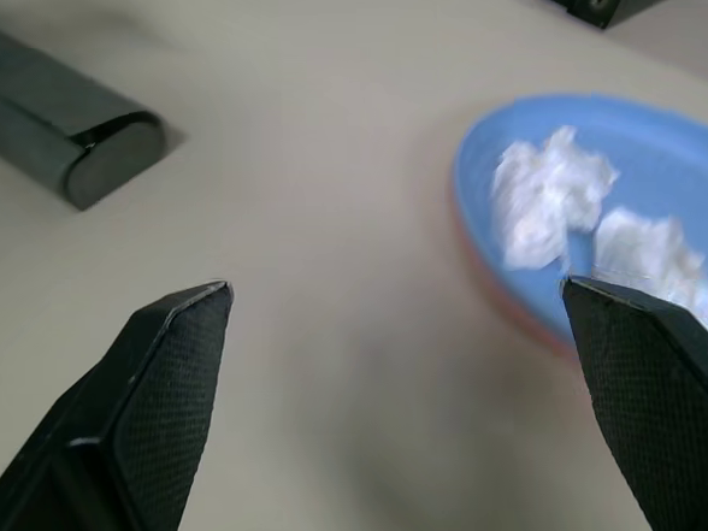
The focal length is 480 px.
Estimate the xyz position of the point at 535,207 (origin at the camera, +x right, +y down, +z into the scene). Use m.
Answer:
(0.081, -0.026, 0.211)

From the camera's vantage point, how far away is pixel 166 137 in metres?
0.27

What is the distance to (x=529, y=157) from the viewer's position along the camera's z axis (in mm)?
220

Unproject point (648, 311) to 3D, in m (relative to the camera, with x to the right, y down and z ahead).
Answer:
(0.046, 0.007, 0.073)

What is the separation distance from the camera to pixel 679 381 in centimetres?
6.5

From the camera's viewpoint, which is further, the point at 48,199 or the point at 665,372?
the point at 48,199

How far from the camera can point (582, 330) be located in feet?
0.30

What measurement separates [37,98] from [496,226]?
230 millimetres

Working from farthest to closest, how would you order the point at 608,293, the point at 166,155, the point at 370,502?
the point at 166,155 > the point at 370,502 > the point at 608,293

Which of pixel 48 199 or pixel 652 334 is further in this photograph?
pixel 48 199

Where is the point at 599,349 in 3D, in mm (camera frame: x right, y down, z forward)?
(44, 15, 86)

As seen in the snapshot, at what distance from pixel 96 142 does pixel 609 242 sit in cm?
24.1

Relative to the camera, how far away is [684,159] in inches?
11.02

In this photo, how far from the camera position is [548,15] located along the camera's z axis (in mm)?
418

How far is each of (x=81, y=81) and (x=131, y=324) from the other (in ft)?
0.76

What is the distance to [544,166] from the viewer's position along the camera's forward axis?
0.713 feet

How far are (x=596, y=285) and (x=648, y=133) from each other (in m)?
0.25

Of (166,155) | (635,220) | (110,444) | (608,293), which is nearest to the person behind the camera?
(110,444)

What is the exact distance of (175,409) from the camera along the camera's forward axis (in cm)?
7.1

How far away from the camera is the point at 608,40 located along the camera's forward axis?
0.40 metres

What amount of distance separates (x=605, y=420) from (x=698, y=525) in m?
0.02
